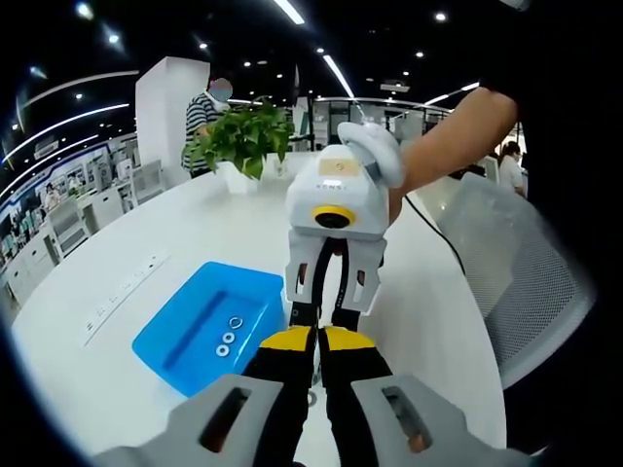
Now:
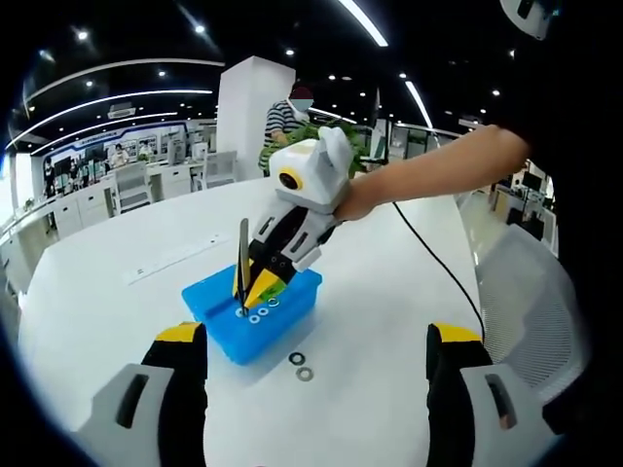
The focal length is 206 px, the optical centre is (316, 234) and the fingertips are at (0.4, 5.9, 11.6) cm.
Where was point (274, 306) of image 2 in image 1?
[238, 327]
